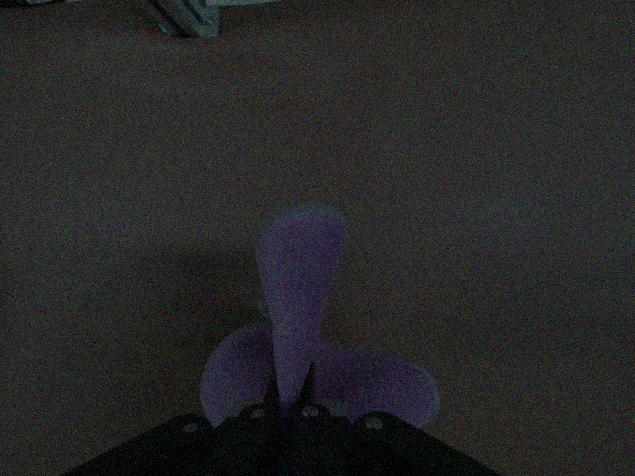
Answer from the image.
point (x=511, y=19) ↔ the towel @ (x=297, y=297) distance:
45.2 centimeters
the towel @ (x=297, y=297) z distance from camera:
15.7 centimeters
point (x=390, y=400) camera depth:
15.5 centimeters
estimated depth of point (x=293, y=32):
46.7 centimeters
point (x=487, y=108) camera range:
43.9 centimeters
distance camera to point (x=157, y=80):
49.0 centimeters
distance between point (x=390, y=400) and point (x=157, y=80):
49.2 centimeters
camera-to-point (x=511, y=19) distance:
43.4 centimeters
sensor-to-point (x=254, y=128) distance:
47.6 centimeters
